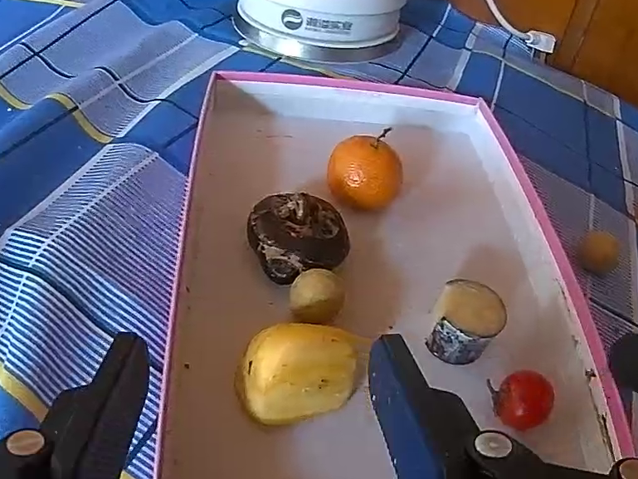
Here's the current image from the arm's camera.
[request] Viewed from the camera, which direction does the small tan fruit seen at (318, 291) move if it trades places with the red tomato seen at (525, 397): right or left?
[reply] Right
[request] If the photo were a map with north at the top, would the small tan fruit seen at (318, 291) be south of the red tomato seen at (525, 397)?
[reply] No
[request] From the camera's view, would pushing the dark wrinkled fruit seen at (294, 232) on its left side make it slide toward the red tomato seen at (525, 397)?
[reply] Yes
